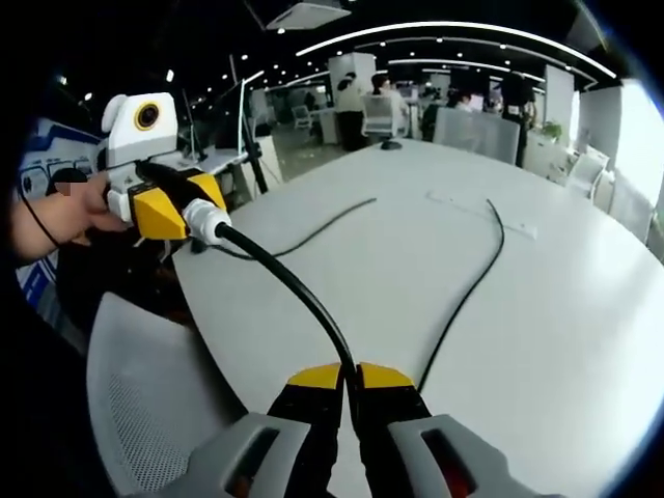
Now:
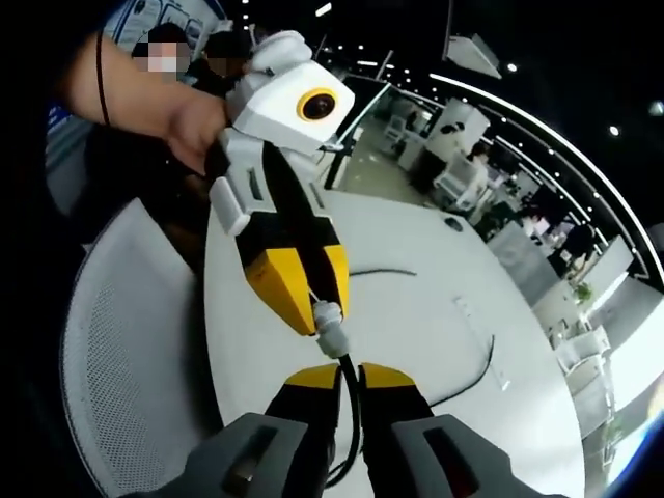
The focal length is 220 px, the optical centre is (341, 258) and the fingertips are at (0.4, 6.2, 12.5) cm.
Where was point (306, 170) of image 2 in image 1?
[170, 158]
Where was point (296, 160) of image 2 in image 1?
[161, 158]
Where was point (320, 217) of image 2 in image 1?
[183, 170]
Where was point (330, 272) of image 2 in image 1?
[196, 188]
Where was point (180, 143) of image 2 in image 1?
[96, 215]
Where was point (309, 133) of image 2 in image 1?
[154, 135]
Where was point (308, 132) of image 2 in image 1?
[153, 135]
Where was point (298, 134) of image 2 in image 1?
[148, 141]
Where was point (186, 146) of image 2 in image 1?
[98, 212]
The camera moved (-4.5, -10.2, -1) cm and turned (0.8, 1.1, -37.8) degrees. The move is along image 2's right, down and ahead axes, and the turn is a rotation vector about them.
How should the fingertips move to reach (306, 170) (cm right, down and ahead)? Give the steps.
Same point in image 1: (170, 158)
Lens distortion: too large to triangulate
Depth by eye ≈ 16.2 cm
Right of the camera ≈ -2.8 cm
Down from the camera ≈ -6.9 cm
Offset = (right, down, depth) - fingertips = (-2.8, -6.9, 16.2) - (0.4, 6.2, 12.5) = (-3.2, -13.1, 3.7) cm
If I closed now, would that point be between the fingertips? no
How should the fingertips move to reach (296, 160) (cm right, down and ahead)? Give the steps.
Same point in image 1: (161, 158)
Lens distortion: too large to triangulate
Depth by eye ≈ 15.8 cm
Right of the camera ≈ -3.6 cm
Down from the camera ≈ -7.7 cm
Offset = (right, down, depth) - fingertips = (-3.6, -7.7, 15.8) - (0.4, 6.2, 12.5) = (-4.0, -13.9, 3.3) cm
If I closed now, would that point be between the fingertips? no
